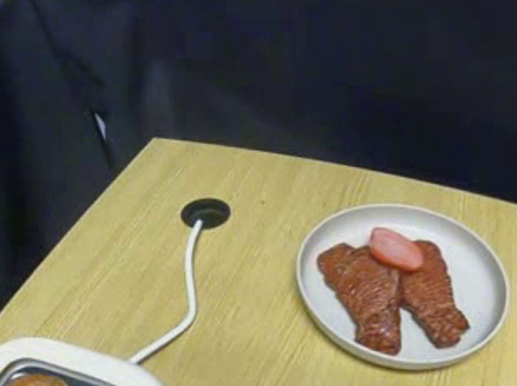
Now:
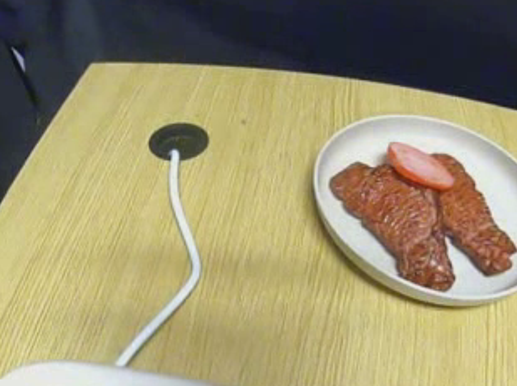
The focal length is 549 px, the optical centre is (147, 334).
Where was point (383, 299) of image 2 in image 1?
[338, 357]
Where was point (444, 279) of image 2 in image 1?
[390, 345]
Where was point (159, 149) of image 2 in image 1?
[188, 218]
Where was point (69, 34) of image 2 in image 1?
[147, 108]
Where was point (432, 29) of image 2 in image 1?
[452, 126]
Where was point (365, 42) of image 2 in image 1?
[394, 136]
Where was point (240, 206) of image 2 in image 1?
[240, 270]
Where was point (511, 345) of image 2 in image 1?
out of view
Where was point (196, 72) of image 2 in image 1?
[234, 155]
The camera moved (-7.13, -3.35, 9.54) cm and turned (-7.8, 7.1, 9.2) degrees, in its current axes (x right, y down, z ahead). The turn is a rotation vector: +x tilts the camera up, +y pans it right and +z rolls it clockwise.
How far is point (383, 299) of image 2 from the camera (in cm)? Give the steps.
Match in image 1: (338, 357)
Lens distortion: too large to triangulate
Estimated depth ≈ 38.6 cm
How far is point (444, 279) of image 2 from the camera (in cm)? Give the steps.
Match in image 1: (390, 345)
Lens distortion: too large to triangulate
Estimated depth ≈ 36.1 cm
